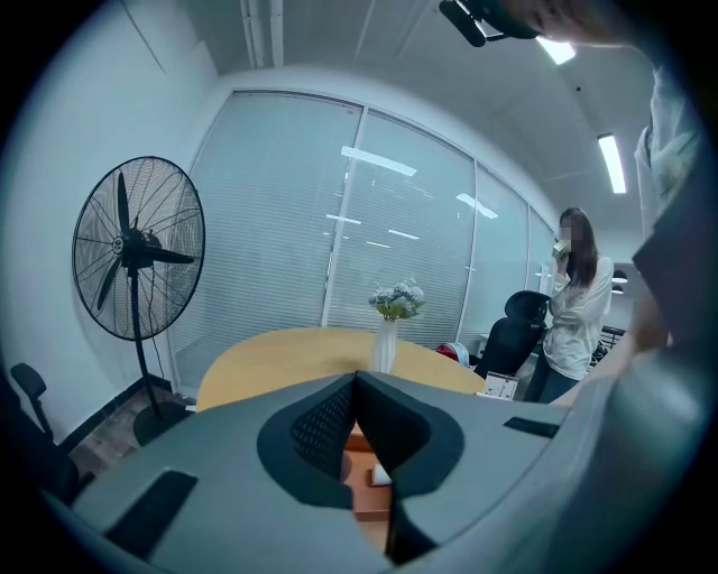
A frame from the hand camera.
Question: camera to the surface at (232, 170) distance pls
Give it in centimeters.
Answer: 78.9

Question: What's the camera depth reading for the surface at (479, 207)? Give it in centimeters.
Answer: 125.6

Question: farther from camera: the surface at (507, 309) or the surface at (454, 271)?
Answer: surface at (454, 271)

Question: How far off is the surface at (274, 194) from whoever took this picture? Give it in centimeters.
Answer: 87.5

